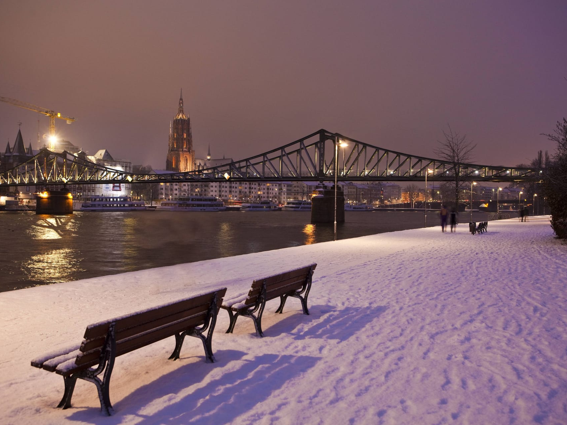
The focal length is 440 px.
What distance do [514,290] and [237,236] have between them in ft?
92.7

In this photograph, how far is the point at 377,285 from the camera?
32.2 feet

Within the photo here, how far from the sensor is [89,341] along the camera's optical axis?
12.6 ft

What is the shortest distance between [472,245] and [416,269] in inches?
347

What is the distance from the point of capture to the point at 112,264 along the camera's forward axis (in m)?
17.9

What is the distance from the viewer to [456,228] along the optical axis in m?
33.4

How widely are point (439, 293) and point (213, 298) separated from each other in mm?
5444

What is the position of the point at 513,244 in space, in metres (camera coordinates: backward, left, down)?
(-20.03, -10.56, 1.46)

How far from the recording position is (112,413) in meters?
3.85

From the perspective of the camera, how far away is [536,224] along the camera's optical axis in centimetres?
3811

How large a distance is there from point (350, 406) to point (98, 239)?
101ft

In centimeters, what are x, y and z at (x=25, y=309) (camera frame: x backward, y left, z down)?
(-784, 456, 171)

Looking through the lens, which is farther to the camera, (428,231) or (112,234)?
(112,234)

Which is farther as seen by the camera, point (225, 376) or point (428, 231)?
point (428, 231)

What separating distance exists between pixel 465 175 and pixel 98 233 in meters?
35.5

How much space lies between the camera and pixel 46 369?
12.8ft

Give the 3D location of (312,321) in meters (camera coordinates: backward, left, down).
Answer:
(-6.83, -0.46, 1.70)

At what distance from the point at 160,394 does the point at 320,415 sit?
157 cm

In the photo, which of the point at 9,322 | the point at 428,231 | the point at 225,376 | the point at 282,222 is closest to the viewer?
the point at 225,376

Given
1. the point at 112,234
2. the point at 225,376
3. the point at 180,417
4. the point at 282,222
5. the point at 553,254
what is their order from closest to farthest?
the point at 180,417
the point at 225,376
the point at 553,254
the point at 112,234
the point at 282,222

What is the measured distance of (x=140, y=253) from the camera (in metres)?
21.8

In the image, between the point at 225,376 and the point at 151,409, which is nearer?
the point at 151,409

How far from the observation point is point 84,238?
107ft
